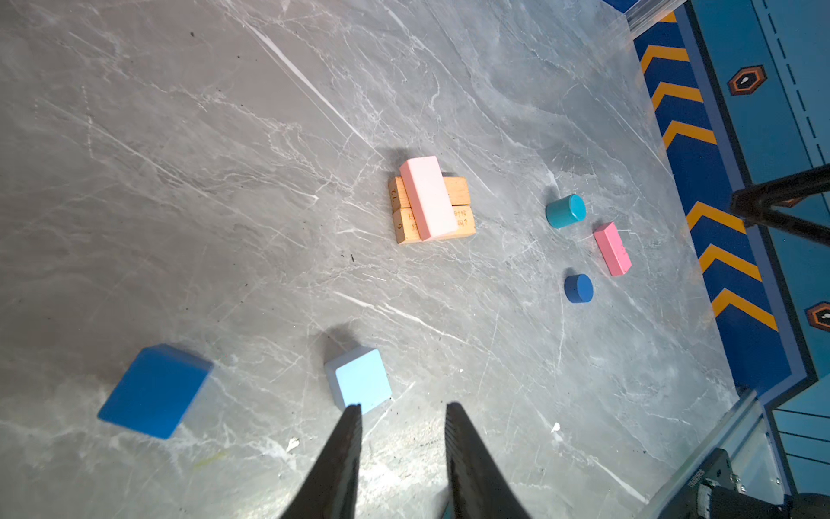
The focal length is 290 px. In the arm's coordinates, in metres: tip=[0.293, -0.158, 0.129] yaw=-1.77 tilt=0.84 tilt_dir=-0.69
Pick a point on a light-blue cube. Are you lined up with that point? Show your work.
Light-blue cube: at (355, 372)
Going straight down, the gripper lands at: (322, 379)
Error right in the picture ≈ 0.014 m
Error up in the picture ≈ 0.006 m
Picture right, in the arm's axes = (cos(yaw), sin(yaw)) = (cos(-1.77), sin(-1.77)) = (-0.198, -0.980)
Picture up, in the arm's axes = (-sin(yaw), cos(yaw)) = (0.980, -0.198)
Move = error right × picture right + error up × picture up = 0.014 × (-0.198, -0.980) + 0.006 × (0.980, -0.198) = (0.003, -0.015) m
New position = tip + move = (0.293, -0.158) + (0.003, -0.015) = (0.296, -0.173) m
Length of the move = √(0.003² + (-0.015)²) = 0.015 m
Lined up (within 0.02 m)? 0.015 < 0.02, so yes
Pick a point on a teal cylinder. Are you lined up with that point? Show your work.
Teal cylinder: at (566, 211)
Going straight down, the gripper lands at: (322, 379)
Error right in the picture ≈ 0.250 m
Error up in the picture ≈ 0.147 m
Picture right, in the arm's axes = (cos(yaw), sin(yaw)) = (cos(-1.77), sin(-1.77)) = (-0.198, -0.980)
Picture up, in the arm's axes = (-sin(yaw), cos(yaw)) = (0.980, -0.198)
Move = error right × picture right + error up × picture up = 0.250 × (-0.198, -0.980) + 0.147 × (0.980, -0.198) = (0.095, -0.274) m
New position = tip + move = (0.293, -0.158) + (0.095, -0.274) = (0.388, -0.432) m
Length of the move = √(0.095² + (-0.274)²) = 0.290 m
Lined up (within 0.02 m)? 0.290 ≥ 0.02, so no
